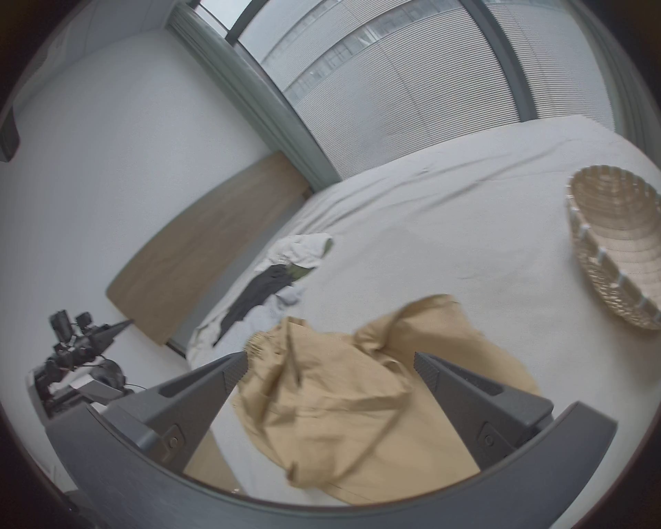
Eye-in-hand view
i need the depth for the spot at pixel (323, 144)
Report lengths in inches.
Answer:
48in
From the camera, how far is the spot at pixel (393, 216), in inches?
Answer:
19in
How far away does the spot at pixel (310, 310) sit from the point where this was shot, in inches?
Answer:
16in
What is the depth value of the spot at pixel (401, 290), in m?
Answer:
0.29m
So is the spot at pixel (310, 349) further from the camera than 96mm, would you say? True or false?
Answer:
true
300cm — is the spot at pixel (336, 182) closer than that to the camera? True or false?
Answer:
true
